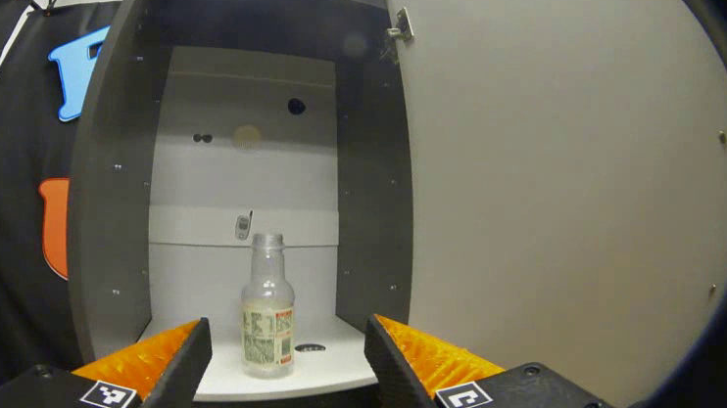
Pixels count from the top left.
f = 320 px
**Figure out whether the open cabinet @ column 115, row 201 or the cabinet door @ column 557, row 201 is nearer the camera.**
cabinet door

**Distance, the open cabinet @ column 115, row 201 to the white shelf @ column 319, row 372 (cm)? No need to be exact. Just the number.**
33

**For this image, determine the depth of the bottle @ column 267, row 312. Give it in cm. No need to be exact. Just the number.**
30

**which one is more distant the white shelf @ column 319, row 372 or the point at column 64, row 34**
point at column 64, row 34

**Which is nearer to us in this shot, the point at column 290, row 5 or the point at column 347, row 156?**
point at column 290, row 5

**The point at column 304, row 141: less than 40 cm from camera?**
no

